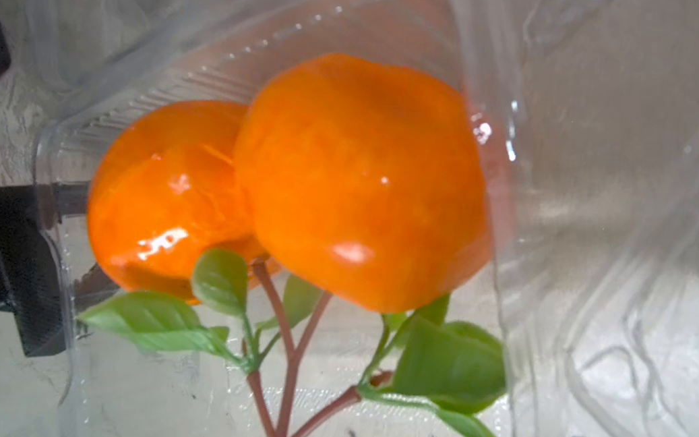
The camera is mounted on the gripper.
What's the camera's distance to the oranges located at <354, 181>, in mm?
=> Around 98 millimeters
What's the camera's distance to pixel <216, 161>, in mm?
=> Around 132 millimeters
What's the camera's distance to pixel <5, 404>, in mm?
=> Around 464 millimeters
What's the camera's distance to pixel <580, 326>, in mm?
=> Around 132 millimeters
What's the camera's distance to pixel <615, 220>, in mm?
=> Around 118 millimeters
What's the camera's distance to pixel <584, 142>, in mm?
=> Around 118 millimeters
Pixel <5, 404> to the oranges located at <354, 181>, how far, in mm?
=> Around 485 millimeters
